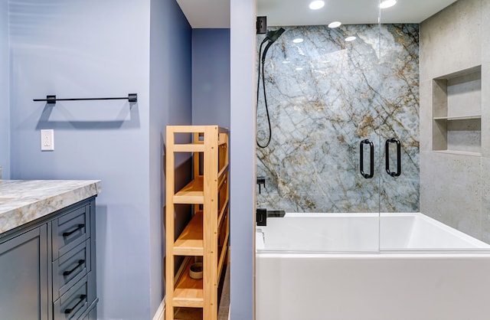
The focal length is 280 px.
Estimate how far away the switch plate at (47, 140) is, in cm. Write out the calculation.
Opposite edges: (47, 129), (47, 151)
True span ≈ 13.0 cm
Span in pixels = 151 - 129 = 22 px
Distance = focal length · true span / span in pixels = 280 · 13.0 / 22 = 165.5 cm
